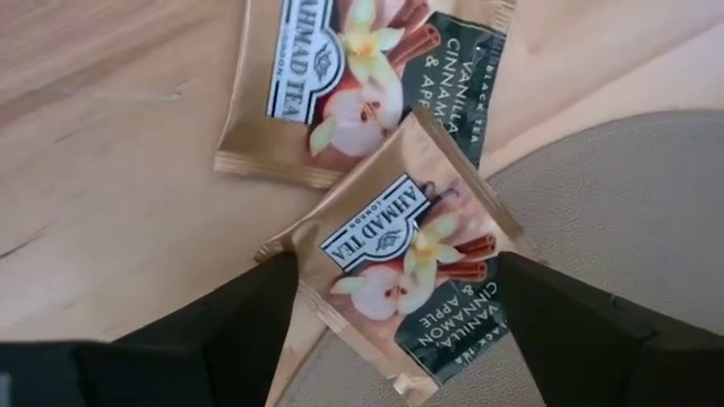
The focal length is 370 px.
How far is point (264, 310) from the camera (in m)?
0.081
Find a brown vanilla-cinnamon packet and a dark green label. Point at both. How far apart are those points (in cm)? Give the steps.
Brown vanilla-cinnamon packet: at (347, 61), depth ≈ 8.9 cm
Dark green label: at (454, 328), depth ≈ 11.1 cm
Offset across the image ≈ 7.9 cm
Depth offset = 11.1 − 8.9 = 2.2 cm
Straight-line distance = √(offset across the image² + depth offset²) = √(7.9² + 2.2²) = 8.2 cm
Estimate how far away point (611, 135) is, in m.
0.119
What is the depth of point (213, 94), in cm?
8.5
